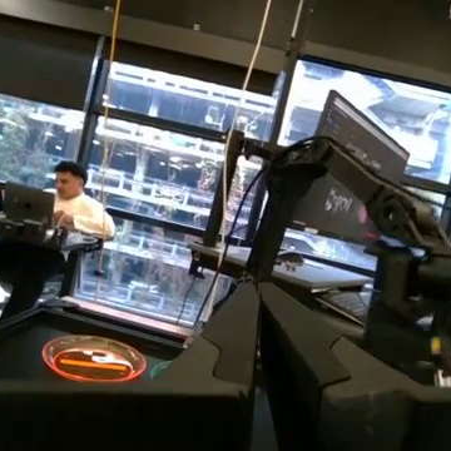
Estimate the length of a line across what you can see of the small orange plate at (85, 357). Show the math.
True size ≈ 15.8 cm
Edges: (44, 358), (144, 358)
Size in pixels = 144 − 44 = 100 px
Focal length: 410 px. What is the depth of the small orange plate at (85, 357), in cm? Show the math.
Depth = focal length × true size / size in pixels = 410 × 15.8 / 100 = 64.8 cm
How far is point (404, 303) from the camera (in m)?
0.494
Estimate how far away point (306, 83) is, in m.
3.072
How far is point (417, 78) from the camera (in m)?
2.929
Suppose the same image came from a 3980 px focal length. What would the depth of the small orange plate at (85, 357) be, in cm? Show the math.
Depth = focal length × true size / size in pixels = 3980 × 15.8 / 100 = 628.8 cm
